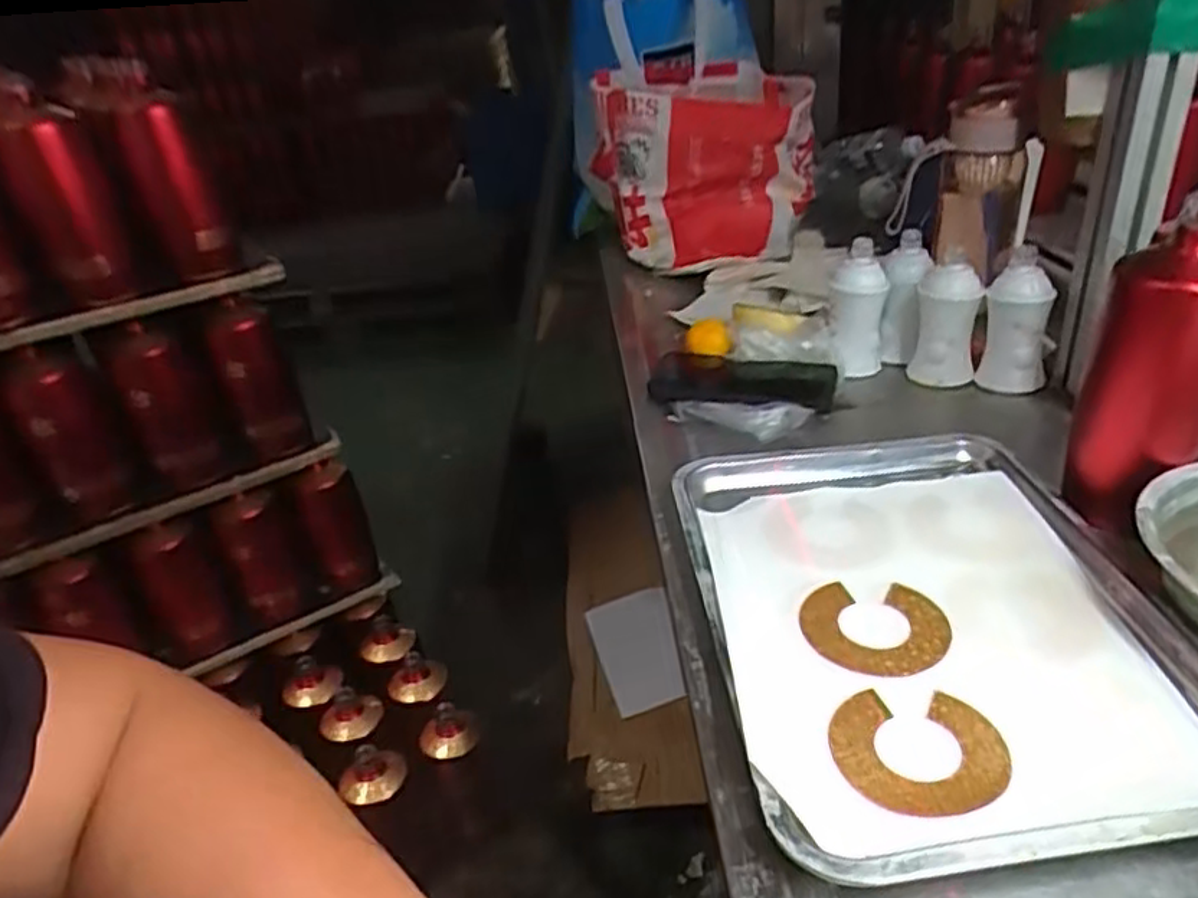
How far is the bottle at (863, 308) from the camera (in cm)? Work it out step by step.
Opposite edges: (858, 237), (858, 378)
Actual size ≈ 12.9 cm
Size in pixels = 378 − 237 = 141 px
Focal length ≈ 840 px
Distance from the camera = focal length × actual size ÷ size in pixels = 840 × 12.9 ÷ 141 = 76.9 cm
